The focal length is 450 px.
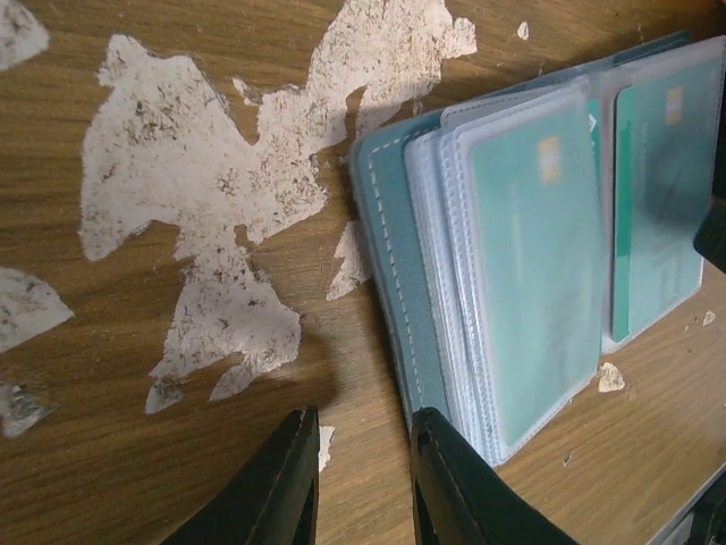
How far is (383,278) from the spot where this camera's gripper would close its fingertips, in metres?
0.034

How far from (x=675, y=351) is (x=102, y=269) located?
0.860 ft

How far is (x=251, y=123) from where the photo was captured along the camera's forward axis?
7.9 cm

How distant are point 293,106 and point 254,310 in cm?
4.0

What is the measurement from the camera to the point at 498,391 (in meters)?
0.117

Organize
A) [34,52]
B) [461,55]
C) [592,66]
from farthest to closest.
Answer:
[592,66] > [461,55] > [34,52]

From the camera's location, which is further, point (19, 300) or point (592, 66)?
point (592, 66)

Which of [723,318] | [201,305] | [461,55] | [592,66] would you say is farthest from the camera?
[723,318]

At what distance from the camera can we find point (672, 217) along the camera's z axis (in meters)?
0.153

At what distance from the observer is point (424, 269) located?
3.83 inches

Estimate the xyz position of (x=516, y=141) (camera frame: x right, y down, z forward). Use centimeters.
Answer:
(3.5, -3.1, 10.0)

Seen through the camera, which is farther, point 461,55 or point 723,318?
point 723,318

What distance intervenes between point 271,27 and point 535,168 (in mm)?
67

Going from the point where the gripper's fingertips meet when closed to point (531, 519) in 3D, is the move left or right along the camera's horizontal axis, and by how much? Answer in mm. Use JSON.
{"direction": "right", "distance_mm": 20}

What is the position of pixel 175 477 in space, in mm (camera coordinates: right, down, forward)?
(-36, 38, 85)

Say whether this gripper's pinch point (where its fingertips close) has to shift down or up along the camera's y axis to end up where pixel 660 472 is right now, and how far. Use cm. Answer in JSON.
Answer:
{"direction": "down", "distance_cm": 8.0}

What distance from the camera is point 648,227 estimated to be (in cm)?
14.6

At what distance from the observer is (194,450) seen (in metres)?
0.086

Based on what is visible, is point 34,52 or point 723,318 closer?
point 34,52

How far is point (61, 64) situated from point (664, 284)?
0.613 ft

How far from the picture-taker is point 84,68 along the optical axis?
64 millimetres

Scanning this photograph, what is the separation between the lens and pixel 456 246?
9.6 cm

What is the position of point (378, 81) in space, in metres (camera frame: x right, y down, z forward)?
(0.004, -0.041, 0.092)

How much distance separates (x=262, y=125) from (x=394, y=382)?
0.218 ft

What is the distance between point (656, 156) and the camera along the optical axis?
0.452 feet

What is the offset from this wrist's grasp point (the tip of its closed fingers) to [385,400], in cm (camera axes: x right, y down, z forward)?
(0.5, -0.3, 1.8)

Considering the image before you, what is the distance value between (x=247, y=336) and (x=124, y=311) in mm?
23
